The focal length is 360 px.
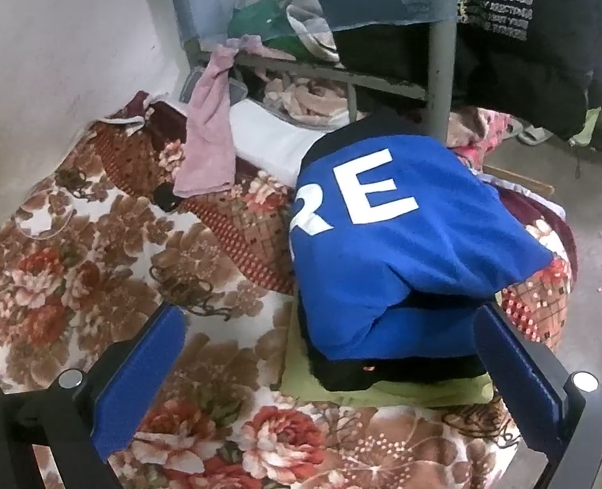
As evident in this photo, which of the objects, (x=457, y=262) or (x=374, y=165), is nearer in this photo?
(x=457, y=262)

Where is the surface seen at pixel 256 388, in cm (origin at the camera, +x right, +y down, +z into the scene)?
(-7.6, 23.8, 54.6)

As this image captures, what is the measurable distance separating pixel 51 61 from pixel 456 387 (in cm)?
122.9

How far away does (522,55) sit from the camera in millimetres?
485

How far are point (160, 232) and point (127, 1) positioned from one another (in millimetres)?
748

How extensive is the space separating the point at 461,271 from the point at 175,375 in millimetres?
508

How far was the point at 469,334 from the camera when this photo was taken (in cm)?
35.7

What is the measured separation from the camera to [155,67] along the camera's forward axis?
3.364ft

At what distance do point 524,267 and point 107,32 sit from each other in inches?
47.13

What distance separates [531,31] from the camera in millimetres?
430

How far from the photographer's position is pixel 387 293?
1.079 ft

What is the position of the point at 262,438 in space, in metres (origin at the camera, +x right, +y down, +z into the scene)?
(-0.064, 0.299, 0.485)

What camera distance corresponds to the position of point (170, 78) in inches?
42.86

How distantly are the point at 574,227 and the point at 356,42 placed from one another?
134.4 cm

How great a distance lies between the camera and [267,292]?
2.200 ft

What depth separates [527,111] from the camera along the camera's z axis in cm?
56.2

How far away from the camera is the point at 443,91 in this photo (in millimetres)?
613

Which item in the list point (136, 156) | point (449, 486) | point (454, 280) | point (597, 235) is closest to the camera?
point (454, 280)

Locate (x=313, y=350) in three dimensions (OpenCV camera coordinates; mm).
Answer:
(16, 143, 460)

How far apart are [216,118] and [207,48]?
376 mm

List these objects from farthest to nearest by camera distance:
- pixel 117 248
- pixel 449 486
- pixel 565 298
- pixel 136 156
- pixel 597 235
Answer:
1. pixel 597 235
2. pixel 136 156
3. pixel 117 248
4. pixel 565 298
5. pixel 449 486

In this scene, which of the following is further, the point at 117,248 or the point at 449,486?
the point at 117,248
